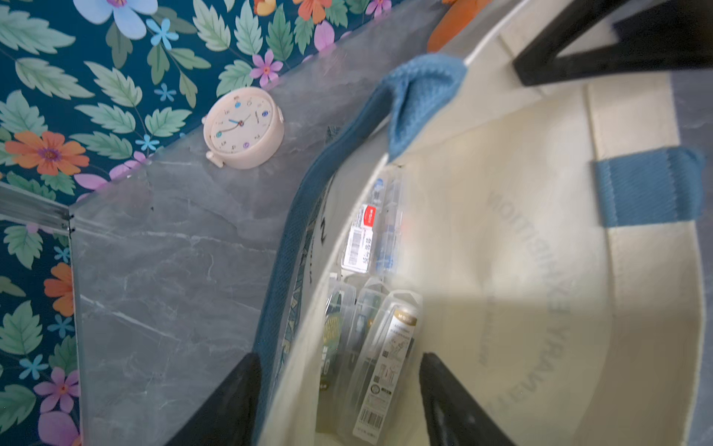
I'm curious how wide the pale round clock is. In metres, please.
0.133
Could you work out the distance between the red label at (363, 240) and the pale round clock at (244, 127), in metres?
0.260
